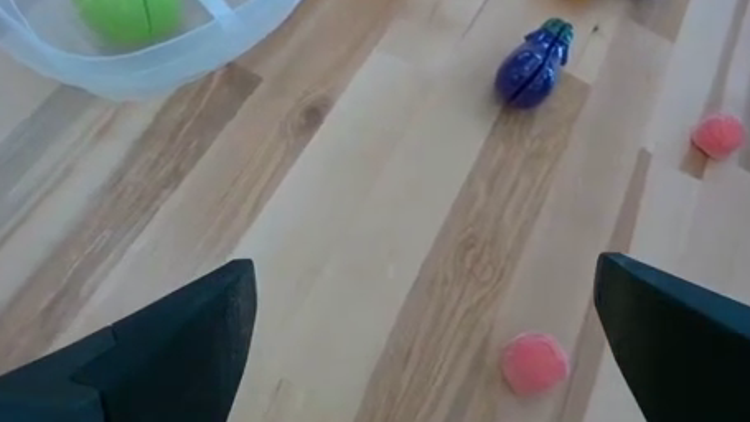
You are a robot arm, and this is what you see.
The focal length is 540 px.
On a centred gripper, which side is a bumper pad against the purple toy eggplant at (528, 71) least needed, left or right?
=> left
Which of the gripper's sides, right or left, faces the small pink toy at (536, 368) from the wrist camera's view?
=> right
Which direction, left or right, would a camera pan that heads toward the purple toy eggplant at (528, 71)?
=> right
